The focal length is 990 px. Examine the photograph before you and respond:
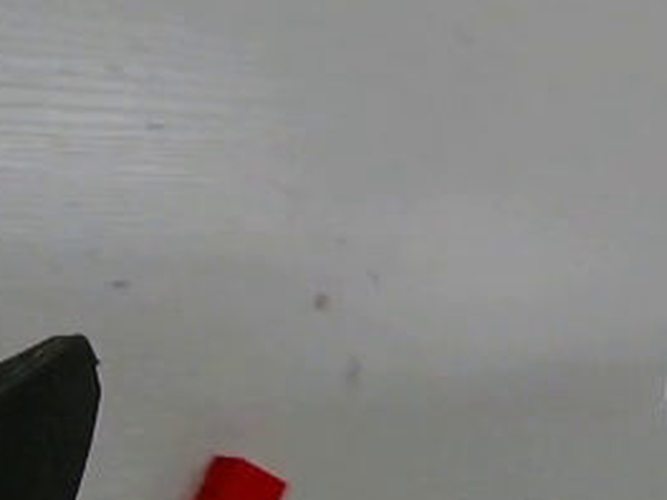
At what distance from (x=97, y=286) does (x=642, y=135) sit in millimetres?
275

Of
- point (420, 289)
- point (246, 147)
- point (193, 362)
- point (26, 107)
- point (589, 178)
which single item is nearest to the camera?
point (26, 107)

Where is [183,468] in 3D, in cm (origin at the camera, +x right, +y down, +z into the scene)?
(-4.3, 6.4, 29.3)

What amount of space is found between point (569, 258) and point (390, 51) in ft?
0.389

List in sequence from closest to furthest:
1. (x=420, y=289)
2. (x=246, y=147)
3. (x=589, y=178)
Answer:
(x=246, y=147) → (x=420, y=289) → (x=589, y=178)

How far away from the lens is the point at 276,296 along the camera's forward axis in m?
0.320

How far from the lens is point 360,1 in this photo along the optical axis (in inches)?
13.99

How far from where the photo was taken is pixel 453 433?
358mm

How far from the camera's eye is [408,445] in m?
0.344

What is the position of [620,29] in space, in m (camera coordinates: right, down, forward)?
(0.134, -0.103, 0.450)

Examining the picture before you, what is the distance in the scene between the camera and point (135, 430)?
0.939 ft

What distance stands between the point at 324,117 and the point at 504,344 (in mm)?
114

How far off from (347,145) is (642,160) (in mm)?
173

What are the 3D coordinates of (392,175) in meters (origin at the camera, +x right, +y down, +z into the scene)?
(0.022, -0.027, 0.355)

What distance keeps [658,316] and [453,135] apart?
0.465 feet

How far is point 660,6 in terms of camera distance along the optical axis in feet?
1.548

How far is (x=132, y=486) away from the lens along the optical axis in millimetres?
284

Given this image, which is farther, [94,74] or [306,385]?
[306,385]

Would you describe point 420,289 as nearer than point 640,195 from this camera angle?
Yes

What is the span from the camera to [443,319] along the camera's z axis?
0.361m

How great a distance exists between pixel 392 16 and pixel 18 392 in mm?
265

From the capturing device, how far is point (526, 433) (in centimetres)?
38.1
